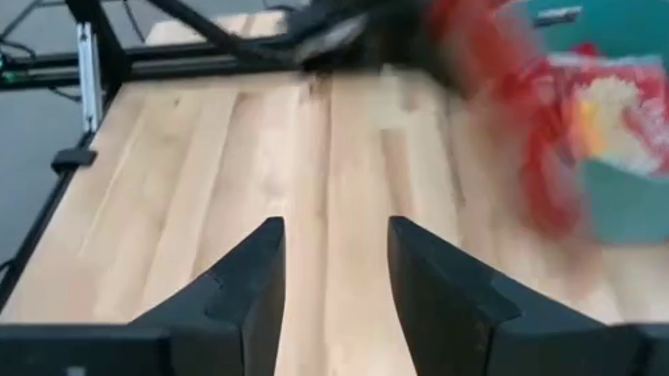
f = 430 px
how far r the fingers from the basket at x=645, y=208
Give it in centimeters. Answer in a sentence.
From the fingertips, the distance to the basket comes to 35.4 cm.
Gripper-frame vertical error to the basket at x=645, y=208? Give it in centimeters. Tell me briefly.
Go 10.3 cm down.
